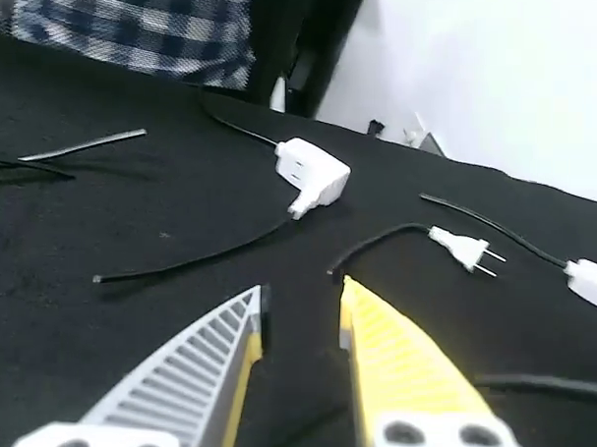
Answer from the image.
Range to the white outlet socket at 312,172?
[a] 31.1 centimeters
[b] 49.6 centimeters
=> [a] 31.1 centimeters
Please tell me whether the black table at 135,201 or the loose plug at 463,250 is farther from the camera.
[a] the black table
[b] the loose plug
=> [b] the loose plug
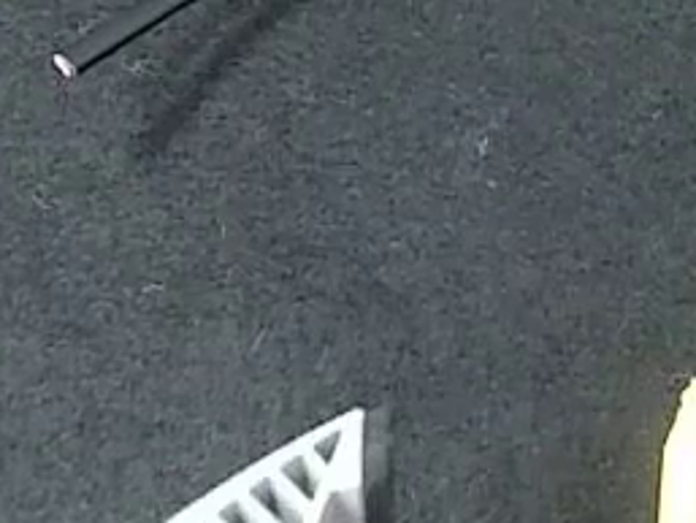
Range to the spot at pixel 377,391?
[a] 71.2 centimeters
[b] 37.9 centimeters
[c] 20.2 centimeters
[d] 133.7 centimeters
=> [c] 20.2 centimeters
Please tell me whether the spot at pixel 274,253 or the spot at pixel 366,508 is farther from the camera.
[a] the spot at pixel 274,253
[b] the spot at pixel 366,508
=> [a] the spot at pixel 274,253
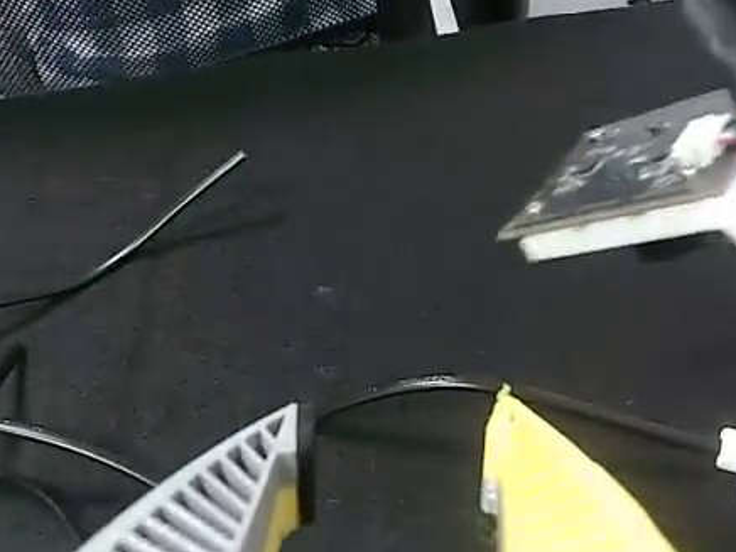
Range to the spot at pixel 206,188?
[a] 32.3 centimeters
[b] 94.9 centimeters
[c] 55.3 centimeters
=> [a] 32.3 centimeters
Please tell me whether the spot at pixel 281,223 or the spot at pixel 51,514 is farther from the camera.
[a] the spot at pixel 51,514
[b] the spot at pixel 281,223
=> [b] the spot at pixel 281,223
